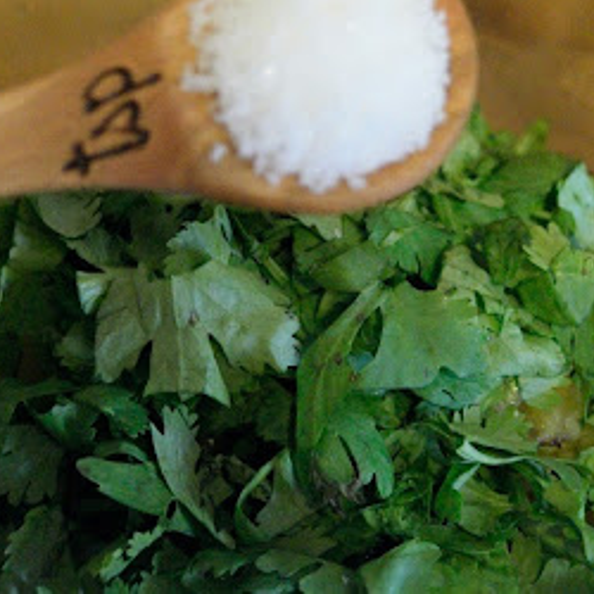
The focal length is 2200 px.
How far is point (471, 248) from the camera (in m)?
0.31
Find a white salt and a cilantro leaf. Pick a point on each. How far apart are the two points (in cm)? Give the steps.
White salt: at (321, 60), depth ≈ 27.3 cm
Cilantro leaf: at (426, 340), depth ≈ 28.6 cm
Gap across the image ≈ 3.9 cm
Depth gap = 28.6 - 27.3 = 1.3 cm
Straight-line distance = √(gap across the image² + depth gap²) = √(3.9² + 1.3²) = 4.1 cm
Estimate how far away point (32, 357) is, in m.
0.30
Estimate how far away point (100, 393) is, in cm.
28.3
